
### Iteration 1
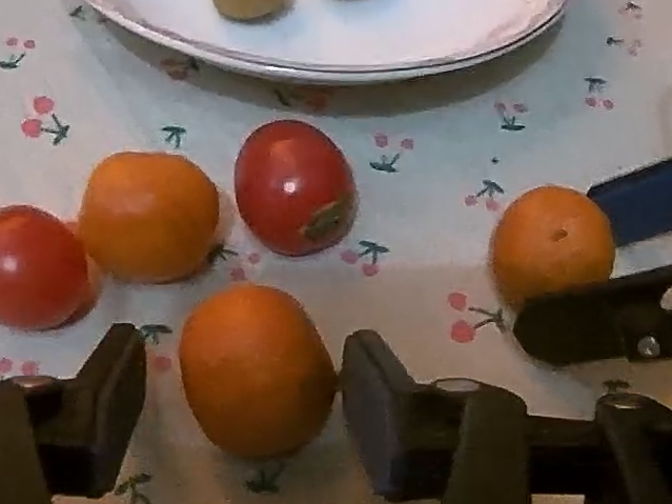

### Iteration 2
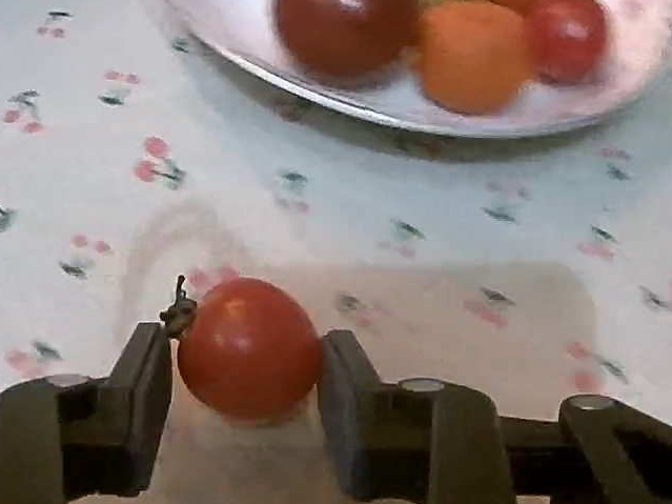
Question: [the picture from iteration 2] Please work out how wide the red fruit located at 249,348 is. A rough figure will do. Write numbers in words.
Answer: one inch

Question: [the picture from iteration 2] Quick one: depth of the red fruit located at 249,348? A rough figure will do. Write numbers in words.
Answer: six inches

